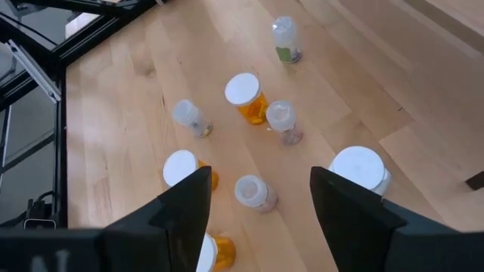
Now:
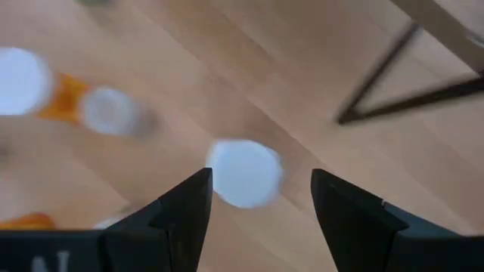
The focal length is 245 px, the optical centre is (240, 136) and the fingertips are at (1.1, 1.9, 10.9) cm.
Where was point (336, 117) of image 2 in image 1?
[469, 180]
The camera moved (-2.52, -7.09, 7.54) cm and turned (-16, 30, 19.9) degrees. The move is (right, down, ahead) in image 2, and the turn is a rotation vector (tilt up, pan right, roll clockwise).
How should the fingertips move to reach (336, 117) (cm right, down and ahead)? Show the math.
Same point in image 1: (469, 180)
Lens distortion: small
Without the rotation = (469, 180) rotated by (16, -30, -19.9) degrees = (291, 66)
Disparity in y = 66 - 117 = -51 px
Pixels from centre = 66 - 136 = -70 px
Depth = (focal length * move down - pixels from centre * move ahead) / disparity = (245 * (-7.09) - (-70) * 7.54) / (-51) = (-1737.05 - (-527.8)) / (-51) = -1209.25 / (-51) = 23.7 cm
Right of the camera = (x - centre x) * depth / focal length = (336 - 240) * 23.7 / 245 = 9.3 cm
Down from the camera = (y - centre y) * depth / focal length = (117 - 136) * 23.7 / 245 = -1.8 cm
Offset = (right, down, depth) - fingertips = (9.3, -1.8, 23.7) - (1.1, 1.9, 10.9) = (8.2, -3.7, 12.8) cm
Between the fingers? no
